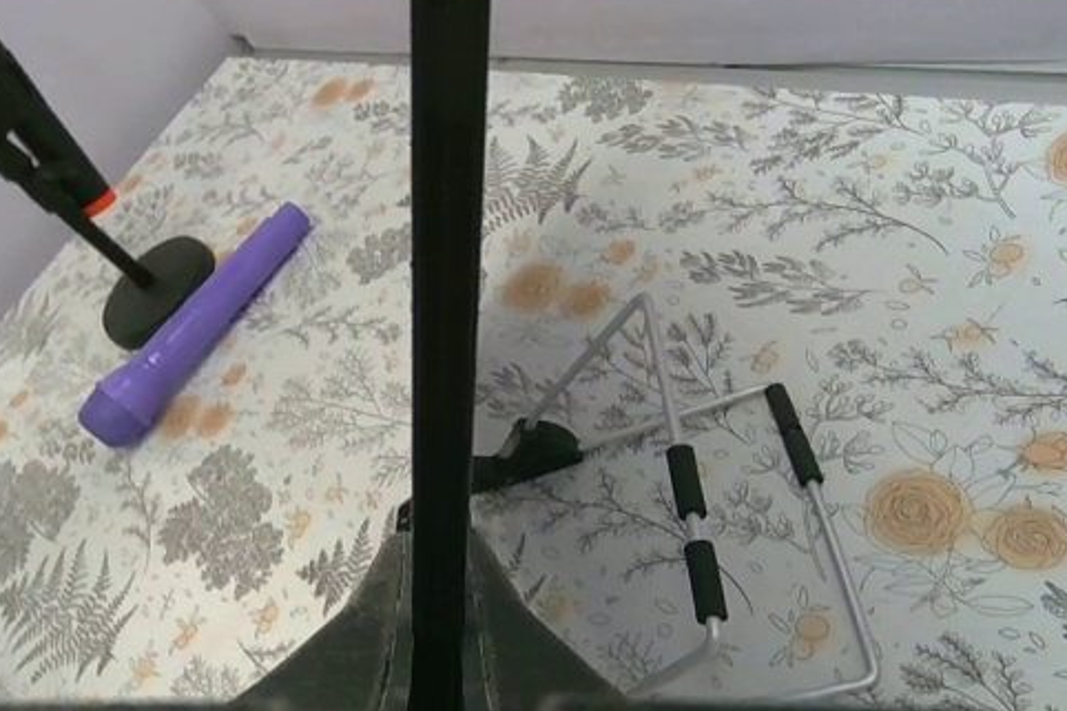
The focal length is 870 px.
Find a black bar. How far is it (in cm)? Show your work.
Pixel: (707, 590)
Edge pixels: (698, 540), (712, 616)
Size in pixels = sqrt((712 - 698)**2 + (616 - 540)**2) = 77 px
Real size ~ 2.6 cm
Distance from the camera = focal length * real size / size in pixels = 870 * 2.6 / 77 = 29.4 cm
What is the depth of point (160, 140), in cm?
93.7
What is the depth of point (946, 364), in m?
0.385
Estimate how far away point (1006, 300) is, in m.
0.388
